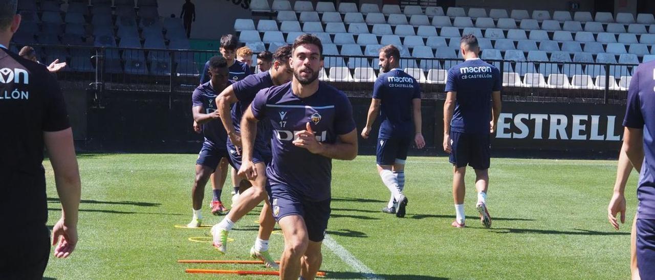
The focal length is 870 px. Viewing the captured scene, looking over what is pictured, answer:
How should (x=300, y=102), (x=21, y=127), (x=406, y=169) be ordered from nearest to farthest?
(x=21, y=127) → (x=300, y=102) → (x=406, y=169)

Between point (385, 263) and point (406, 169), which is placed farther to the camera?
point (406, 169)

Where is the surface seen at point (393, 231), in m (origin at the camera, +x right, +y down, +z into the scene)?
(0.72, 0.99, 9.35)

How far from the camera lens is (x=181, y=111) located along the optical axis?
1800cm

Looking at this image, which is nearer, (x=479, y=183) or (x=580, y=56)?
(x=479, y=183)

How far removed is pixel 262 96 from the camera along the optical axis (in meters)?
5.93

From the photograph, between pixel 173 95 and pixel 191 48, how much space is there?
8.73 m

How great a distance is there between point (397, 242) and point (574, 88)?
13.1m

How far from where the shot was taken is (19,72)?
11.6 feet

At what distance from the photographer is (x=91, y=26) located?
2295 cm

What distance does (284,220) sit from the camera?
5.71 metres

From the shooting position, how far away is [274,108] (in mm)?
5852

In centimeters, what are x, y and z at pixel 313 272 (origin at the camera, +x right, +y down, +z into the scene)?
(-10, 92, 597)

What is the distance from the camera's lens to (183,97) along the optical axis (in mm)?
17984

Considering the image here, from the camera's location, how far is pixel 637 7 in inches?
1207

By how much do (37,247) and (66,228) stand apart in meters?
0.25

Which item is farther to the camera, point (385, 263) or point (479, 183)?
point (479, 183)

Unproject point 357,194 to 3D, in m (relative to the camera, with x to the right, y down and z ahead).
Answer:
(0.43, 0.79, 12.48)

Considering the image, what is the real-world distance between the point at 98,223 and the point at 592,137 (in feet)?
41.9

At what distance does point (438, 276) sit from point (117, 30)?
17.6 m

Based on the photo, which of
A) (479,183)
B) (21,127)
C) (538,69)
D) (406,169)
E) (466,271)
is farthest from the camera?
(538,69)

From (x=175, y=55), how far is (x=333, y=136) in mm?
14696

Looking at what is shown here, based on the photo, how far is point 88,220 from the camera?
9672mm
